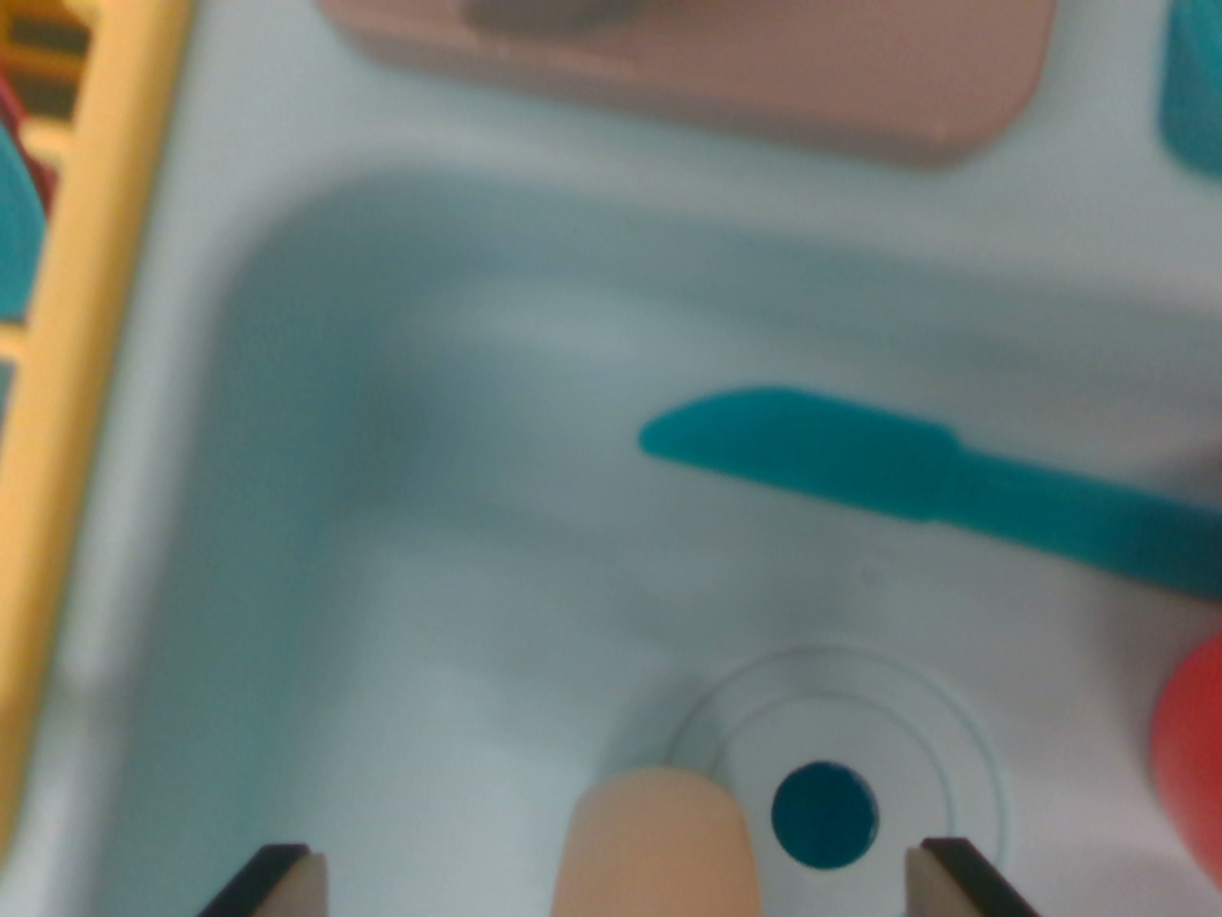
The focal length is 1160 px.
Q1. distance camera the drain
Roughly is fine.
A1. 20 centimetres

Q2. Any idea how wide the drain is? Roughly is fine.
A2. 2 centimetres

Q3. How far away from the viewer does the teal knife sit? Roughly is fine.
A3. 20 centimetres

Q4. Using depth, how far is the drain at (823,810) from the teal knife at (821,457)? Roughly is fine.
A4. 6 centimetres

